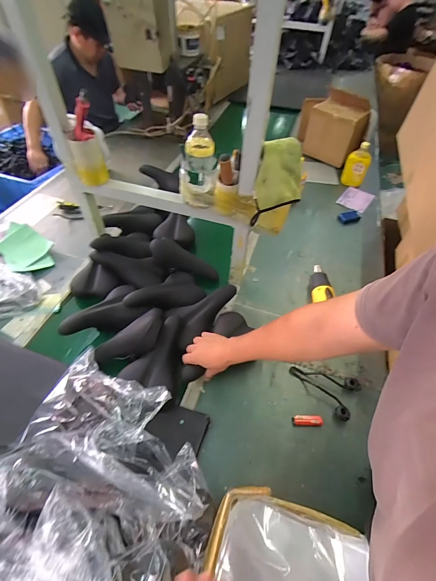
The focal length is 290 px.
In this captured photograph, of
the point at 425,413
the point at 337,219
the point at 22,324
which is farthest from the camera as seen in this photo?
the point at 337,219

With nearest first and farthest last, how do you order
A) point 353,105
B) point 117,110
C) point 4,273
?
point 4,273 < point 353,105 < point 117,110

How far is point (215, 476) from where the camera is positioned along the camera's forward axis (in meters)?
0.675

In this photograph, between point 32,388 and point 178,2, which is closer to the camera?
point 32,388

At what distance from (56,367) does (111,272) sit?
1.102 feet

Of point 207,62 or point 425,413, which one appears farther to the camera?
point 207,62

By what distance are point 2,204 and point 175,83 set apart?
1.303 meters

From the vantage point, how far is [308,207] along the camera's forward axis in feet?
4.306

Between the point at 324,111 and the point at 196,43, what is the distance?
0.936 m

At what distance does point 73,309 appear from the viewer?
95.4 centimetres

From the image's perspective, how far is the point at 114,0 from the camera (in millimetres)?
1366

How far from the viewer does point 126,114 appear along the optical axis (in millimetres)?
2007

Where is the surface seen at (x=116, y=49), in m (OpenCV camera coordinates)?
(-0.555, -1.313, 1.589)

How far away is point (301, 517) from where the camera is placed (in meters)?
0.573

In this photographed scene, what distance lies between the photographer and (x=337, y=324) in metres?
0.451

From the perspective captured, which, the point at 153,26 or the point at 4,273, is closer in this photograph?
the point at 4,273

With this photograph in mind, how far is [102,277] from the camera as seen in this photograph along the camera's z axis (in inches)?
38.70

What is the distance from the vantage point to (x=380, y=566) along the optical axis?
34.8 centimetres

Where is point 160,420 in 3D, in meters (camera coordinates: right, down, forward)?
(-0.144, 0.323, 0.725)

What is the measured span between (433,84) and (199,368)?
3.763ft

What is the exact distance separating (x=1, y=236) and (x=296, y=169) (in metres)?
1.131

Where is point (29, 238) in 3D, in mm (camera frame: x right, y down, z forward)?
(-717, -198, 1108)

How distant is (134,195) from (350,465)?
0.932m
